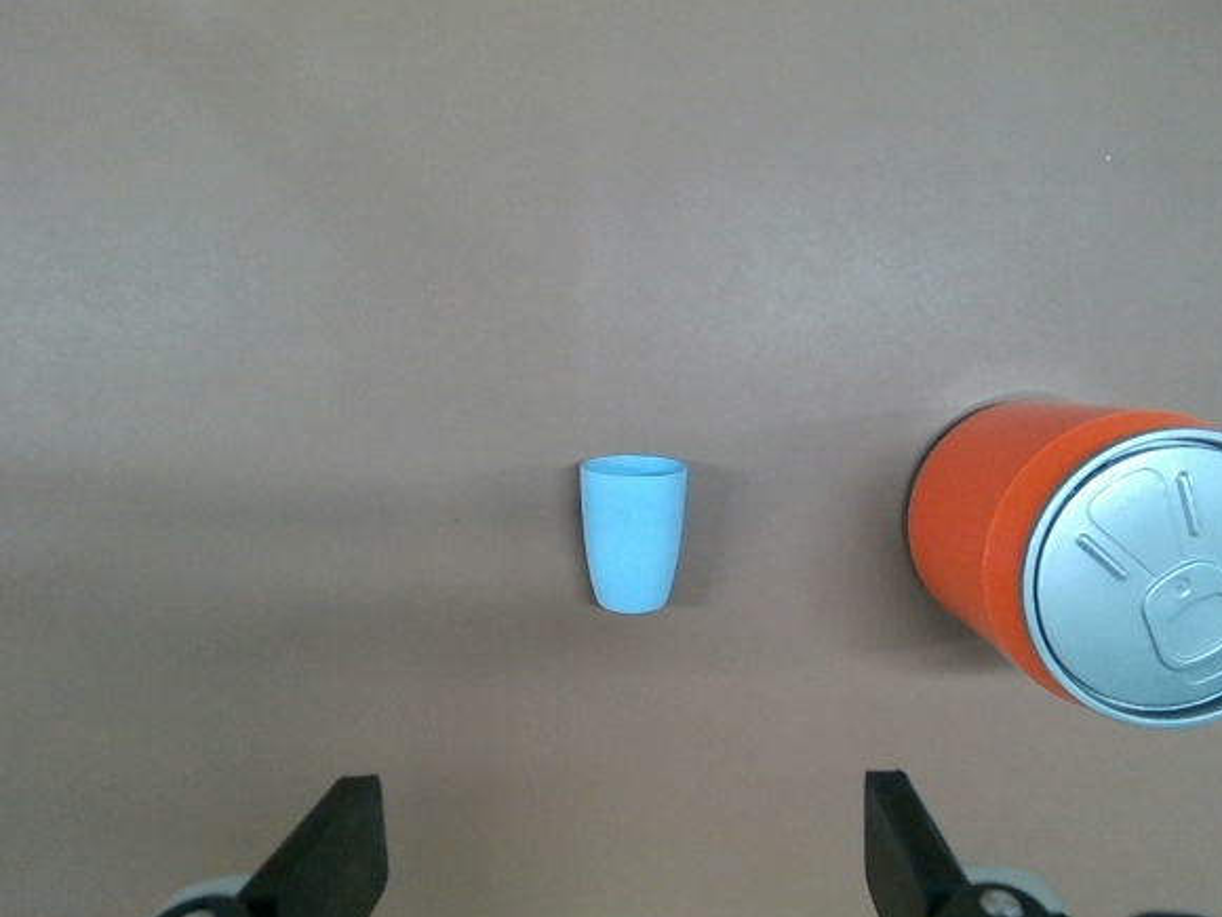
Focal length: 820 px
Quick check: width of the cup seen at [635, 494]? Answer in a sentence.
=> A gripper closing on the cup seen at [635, 494] needs an opening of about 7.0 centimetres.
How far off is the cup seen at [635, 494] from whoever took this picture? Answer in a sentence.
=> The cup seen at [635, 494] has a depth from the camera of 56.6 centimetres.
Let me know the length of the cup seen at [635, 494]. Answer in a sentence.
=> A ruler laid along the cup seen at [635, 494] would read about 11.8 centimetres.
